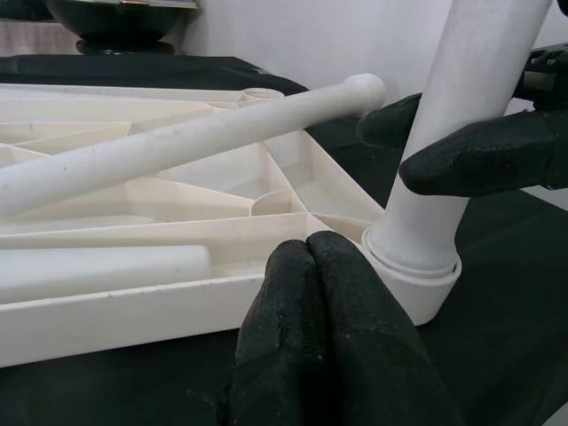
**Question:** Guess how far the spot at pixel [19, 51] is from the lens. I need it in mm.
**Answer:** 968mm, roughly.

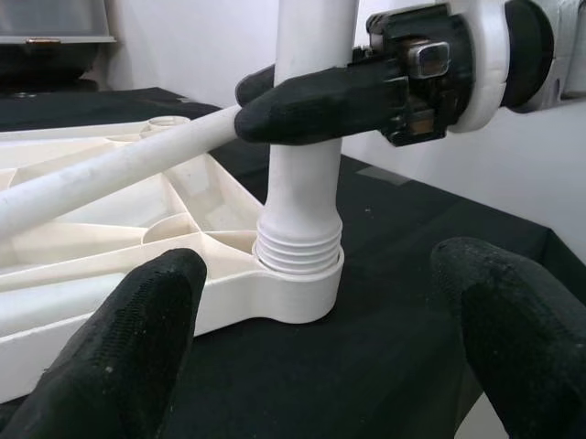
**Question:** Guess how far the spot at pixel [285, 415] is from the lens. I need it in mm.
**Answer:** 190mm, roughly.

